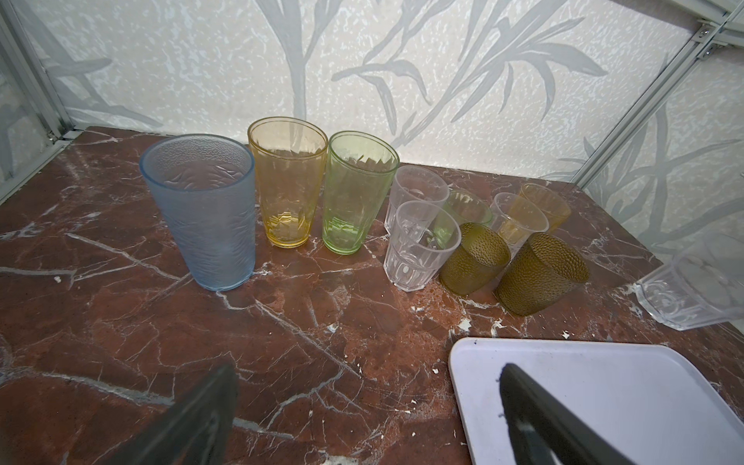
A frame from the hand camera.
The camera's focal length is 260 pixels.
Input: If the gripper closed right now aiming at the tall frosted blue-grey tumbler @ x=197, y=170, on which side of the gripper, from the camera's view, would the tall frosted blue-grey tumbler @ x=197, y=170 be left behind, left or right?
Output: Left.
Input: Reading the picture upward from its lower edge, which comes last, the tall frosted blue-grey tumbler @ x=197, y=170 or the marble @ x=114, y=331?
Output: The tall frosted blue-grey tumbler.
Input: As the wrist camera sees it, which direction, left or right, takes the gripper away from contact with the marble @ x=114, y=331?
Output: Right.
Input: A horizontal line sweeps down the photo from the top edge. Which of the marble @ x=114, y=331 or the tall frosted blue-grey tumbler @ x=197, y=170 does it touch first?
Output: The tall frosted blue-grey tumbler.
